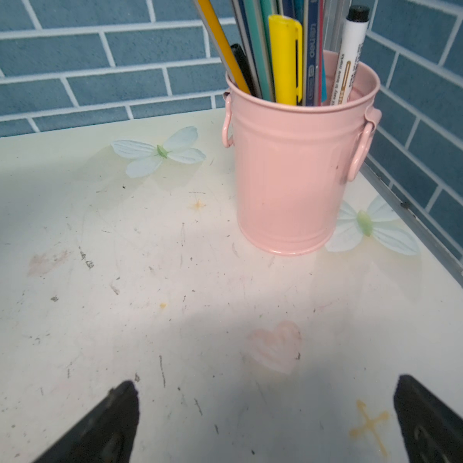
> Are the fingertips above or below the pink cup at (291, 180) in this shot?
The fingertips appear below the pink cup at (291, 180) in the shot.
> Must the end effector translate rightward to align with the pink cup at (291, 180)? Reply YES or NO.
YES.
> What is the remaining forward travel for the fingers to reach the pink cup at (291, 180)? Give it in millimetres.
Close to 107 mm.
